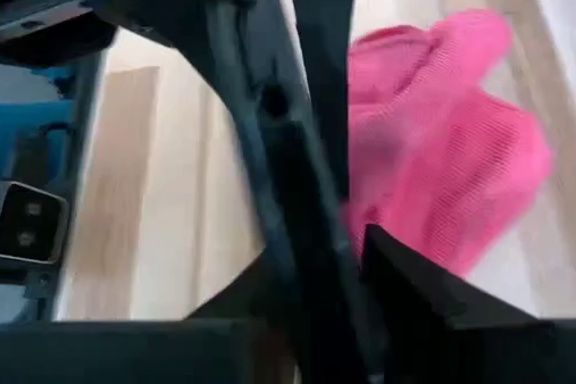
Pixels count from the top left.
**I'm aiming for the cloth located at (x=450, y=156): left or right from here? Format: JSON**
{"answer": "right"}

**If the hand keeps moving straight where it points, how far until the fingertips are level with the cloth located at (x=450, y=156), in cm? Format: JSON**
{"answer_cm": 7.1}

